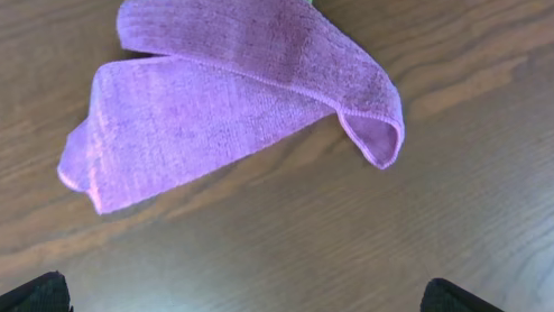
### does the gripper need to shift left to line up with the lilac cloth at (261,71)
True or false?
false

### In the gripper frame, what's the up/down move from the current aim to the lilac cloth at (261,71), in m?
0.026 m up

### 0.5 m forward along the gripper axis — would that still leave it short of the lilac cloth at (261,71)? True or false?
false

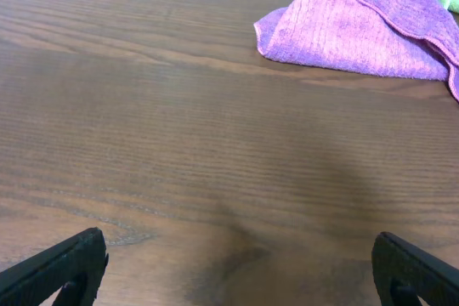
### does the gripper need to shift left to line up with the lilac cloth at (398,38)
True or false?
false

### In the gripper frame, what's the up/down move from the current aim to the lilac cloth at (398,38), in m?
0.059 m up

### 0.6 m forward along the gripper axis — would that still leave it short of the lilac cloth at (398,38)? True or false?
false

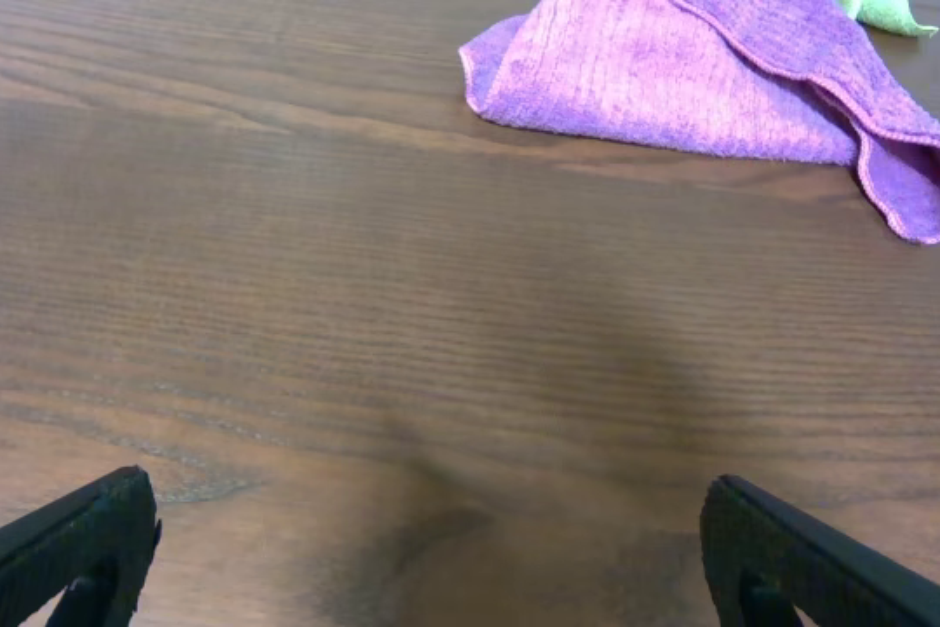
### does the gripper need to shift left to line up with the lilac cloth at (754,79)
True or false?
false

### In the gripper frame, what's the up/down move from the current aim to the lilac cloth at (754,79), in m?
0.059 m up

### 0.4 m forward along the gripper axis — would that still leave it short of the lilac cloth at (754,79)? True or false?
false

